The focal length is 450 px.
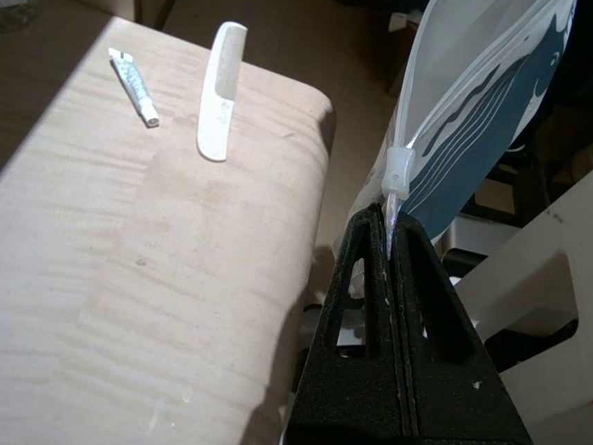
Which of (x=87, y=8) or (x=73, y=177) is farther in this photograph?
(x=87, y=8)

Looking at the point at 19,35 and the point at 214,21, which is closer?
the point at 19,35

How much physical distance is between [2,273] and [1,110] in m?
0.123

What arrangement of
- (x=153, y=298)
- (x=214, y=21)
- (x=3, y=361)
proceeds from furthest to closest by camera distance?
(x=214, y=21), (x=153, y=298), (x=3, y=361)

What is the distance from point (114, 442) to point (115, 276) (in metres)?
0.094

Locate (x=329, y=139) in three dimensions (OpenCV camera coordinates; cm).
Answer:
(3.1, -7.4, 41.1)

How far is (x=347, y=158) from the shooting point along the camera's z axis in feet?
4.613

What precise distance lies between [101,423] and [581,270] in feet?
0.939

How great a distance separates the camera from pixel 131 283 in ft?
0.934

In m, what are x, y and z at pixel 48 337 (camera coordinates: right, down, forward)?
(-0.134, 0.063, 0.258)

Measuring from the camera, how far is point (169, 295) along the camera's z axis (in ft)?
0.941

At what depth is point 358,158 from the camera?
1419 millimetres

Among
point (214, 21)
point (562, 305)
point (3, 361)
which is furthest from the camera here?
point (214, 21)

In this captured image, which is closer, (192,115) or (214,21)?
(192,115)

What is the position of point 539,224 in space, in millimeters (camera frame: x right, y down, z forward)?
(179, 1, 318)

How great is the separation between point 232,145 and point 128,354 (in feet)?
0.566

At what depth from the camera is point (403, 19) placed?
1.256 meters

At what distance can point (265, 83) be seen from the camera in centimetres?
40.6

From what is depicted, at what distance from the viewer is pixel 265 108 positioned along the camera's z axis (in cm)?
39.2

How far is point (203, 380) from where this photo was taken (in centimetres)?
26.5

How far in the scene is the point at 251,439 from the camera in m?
0.256

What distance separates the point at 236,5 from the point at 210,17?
12.4 cm

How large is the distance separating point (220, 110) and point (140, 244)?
0.440ft
